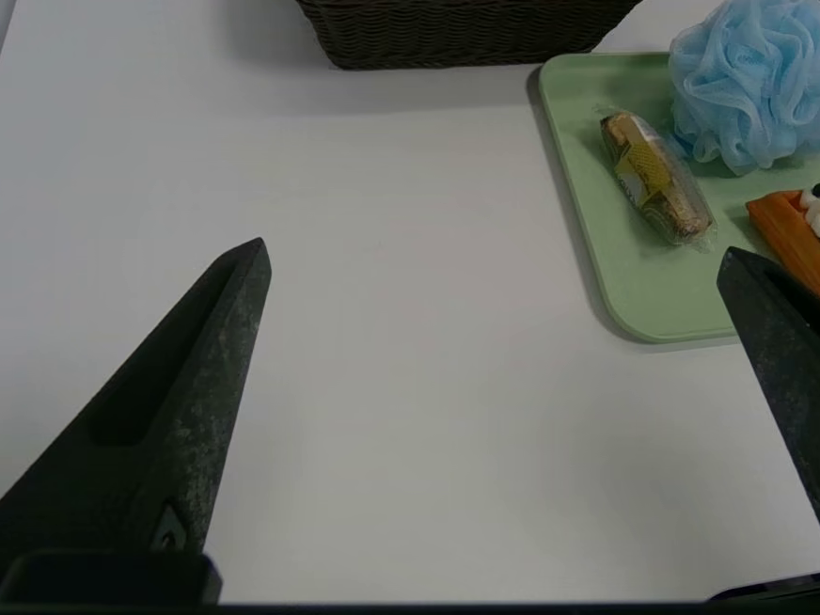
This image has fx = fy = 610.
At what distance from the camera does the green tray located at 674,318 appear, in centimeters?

Roughly 40.8 cm from the viewpoint.

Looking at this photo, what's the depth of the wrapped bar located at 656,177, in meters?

Roughly 0.428 m.

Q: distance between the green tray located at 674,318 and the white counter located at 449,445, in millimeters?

Around 176 mm, point to point.

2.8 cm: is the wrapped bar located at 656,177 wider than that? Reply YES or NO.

YES

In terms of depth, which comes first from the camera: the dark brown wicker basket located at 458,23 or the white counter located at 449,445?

The white counter, it seems.

